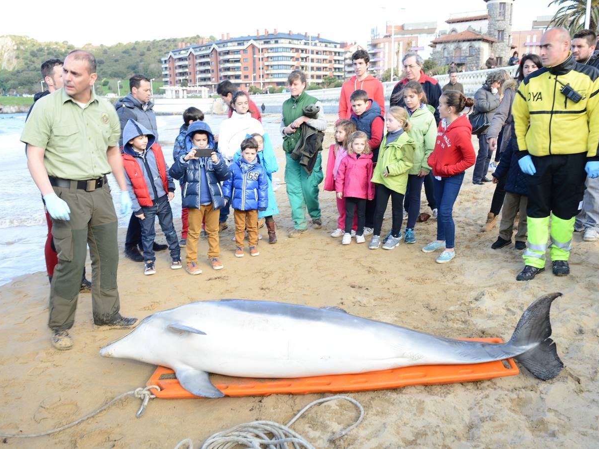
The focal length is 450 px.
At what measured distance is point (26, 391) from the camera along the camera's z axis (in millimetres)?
3584

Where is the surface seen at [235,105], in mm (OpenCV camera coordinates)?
(-969, -1800, 6789)

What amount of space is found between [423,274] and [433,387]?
2408 mm

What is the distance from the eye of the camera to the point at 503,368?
11.0 ft

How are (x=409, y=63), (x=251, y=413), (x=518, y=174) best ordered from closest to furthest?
(x=251, y=413)
(x=518, y=174)
(x=409, y=63)

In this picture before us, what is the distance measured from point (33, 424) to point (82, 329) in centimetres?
148

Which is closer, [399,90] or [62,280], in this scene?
[62,280]

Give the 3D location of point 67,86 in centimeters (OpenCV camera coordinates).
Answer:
(-200, -119, 387)

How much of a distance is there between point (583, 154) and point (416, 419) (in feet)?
11.2

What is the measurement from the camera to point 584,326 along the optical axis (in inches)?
157

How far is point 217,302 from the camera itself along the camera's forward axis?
374 cm

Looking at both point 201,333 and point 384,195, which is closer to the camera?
point 201,333

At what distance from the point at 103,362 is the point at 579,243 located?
18.6 ft

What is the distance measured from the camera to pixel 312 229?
778 centimetres

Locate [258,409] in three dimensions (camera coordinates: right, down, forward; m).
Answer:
(-0.29, 1.34, 3.24)

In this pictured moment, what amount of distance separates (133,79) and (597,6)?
1303 inches

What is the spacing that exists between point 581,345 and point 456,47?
65.6m

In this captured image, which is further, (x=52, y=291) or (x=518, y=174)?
(x=518, y=174)

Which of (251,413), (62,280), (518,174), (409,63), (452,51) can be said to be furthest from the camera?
(452,51)

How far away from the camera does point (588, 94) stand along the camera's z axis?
4.49m

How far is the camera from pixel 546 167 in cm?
480

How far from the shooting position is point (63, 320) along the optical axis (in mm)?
4244

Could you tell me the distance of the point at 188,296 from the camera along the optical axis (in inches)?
207
